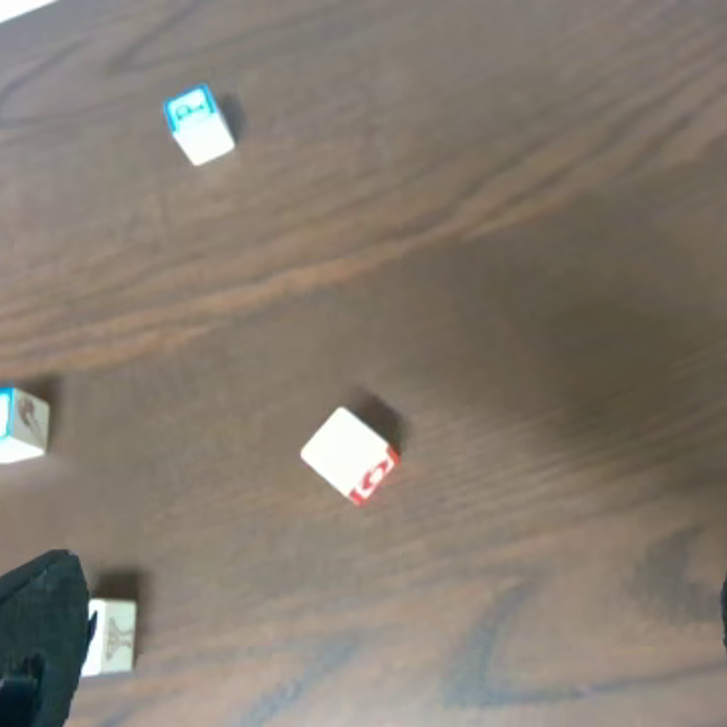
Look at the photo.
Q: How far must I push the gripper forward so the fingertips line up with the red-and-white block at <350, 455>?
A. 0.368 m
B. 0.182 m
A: B. 0.182 m
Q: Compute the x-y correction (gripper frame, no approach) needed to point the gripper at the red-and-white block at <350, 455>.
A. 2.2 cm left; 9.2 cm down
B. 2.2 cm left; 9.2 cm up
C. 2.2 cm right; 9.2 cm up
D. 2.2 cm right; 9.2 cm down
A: A. 2.2 cm left; 9.2 cm down
